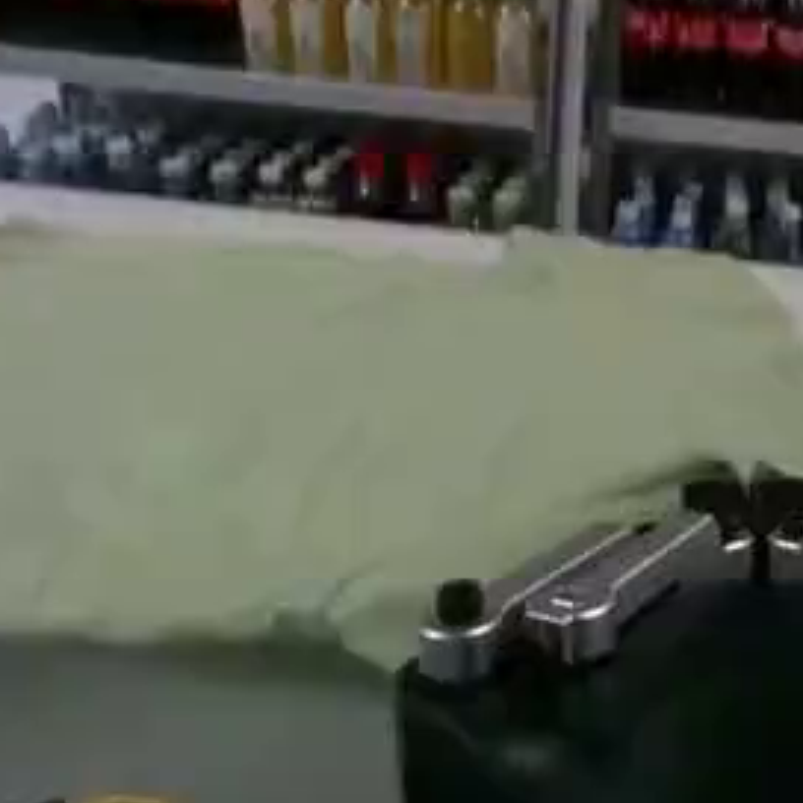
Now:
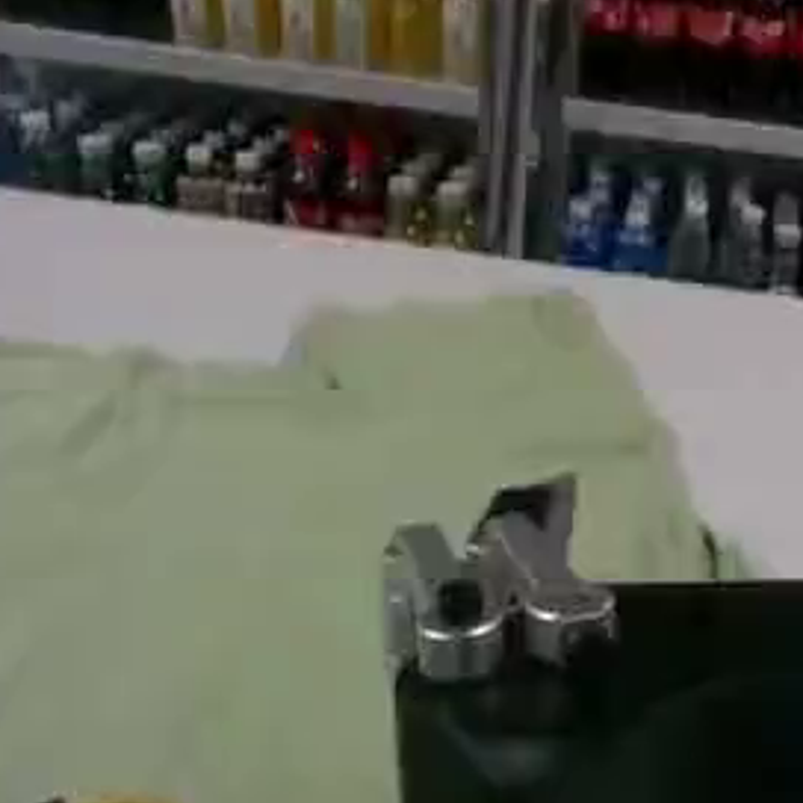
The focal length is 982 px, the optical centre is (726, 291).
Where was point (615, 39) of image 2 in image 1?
[657, 52]
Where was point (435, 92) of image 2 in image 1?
[489, 107]
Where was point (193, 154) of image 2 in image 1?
[264, 173]
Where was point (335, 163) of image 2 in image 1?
[395, 177]
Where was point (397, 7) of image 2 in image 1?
[453, 28]
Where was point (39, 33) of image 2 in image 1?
[124, 65]
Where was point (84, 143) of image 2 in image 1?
[164, 165]
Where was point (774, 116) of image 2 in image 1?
out of view
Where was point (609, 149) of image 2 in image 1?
[653, 155]
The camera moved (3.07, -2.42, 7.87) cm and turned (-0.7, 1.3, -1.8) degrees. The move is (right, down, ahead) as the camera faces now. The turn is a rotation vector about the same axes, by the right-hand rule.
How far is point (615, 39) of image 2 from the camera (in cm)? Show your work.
Match in image 1: (657, 52)
Lens distortion: small
With the camera's turn undone = (657, 52) rotated by (0.7, -1.3, 1.8) degrees = (642, 36)
Parallax in x = 642 - 615 = 27 px
Pixels from centre = 642 - 726 = -84 px
Depth = (focal length * move right - pixels from centre * move ahead) / parallax = (982 * 3.07 - (-84) * 7.87) / 27 = (3014.74 - (-661.08)) / 27 = 3675.82 / 27 = 136.1 cm
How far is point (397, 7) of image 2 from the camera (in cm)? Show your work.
Match in image 1: (453, 28)
Lens distortion: small
With the camera's turn undone = (453, 28) rotated by (0.7, -1.3, 1.8) degrees = (437, 4)
Parallax in x = 437 - 397 = 40 px
Pixels from centre = 437 - 726 = -289 px
Depth = (focal length * move right - pixels from centre * move ahead) / parallax = (982 * 3.07 - (-289) * 7.87) / 40 = (3014.74 - (-2274.43)) / 40 = 5289.17 / 40 = 132.2 cm
